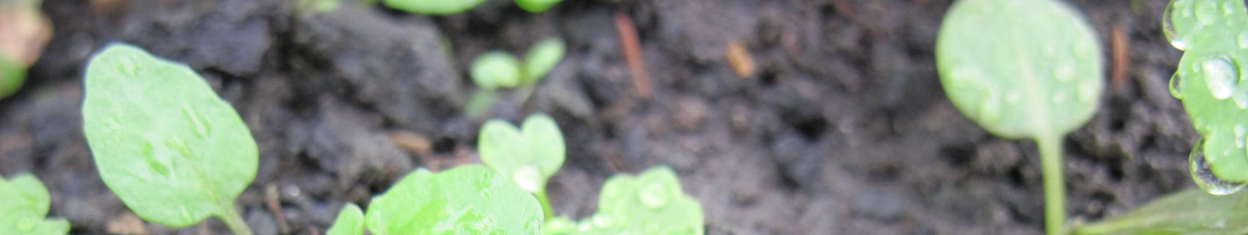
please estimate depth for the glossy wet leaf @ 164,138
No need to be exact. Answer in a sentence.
Its depth is about 11 cm.
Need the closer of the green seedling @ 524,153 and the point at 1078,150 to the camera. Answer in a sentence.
It looks like the green seedling @ 524,153 is nearer.
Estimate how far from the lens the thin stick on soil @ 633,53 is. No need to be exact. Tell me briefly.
16 cm from the camera.
